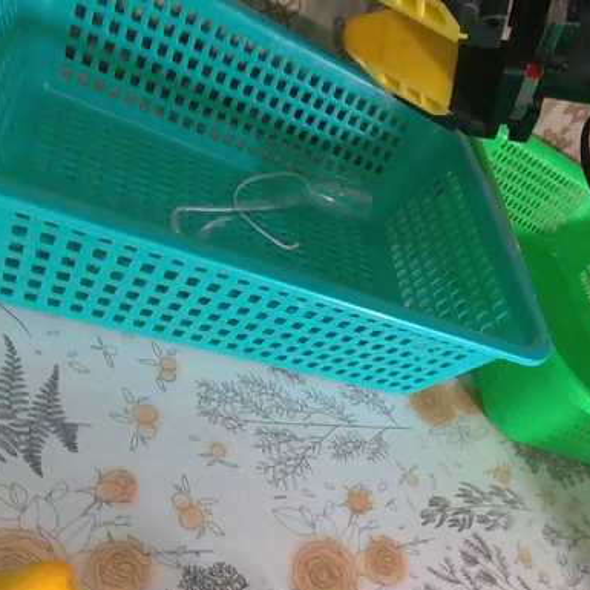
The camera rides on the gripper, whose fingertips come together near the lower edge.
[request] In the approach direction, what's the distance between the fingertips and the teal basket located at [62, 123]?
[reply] 35.7 centimetres more.
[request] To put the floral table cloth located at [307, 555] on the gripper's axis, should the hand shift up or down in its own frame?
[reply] Shift down.
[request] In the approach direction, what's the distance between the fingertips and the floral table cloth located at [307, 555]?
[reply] 17.4 centimetres more.
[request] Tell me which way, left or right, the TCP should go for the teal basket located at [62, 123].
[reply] Pretty sure it's left.
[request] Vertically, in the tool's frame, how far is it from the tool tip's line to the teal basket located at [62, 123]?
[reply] That's 4.7 centimetres up, gripper frame.
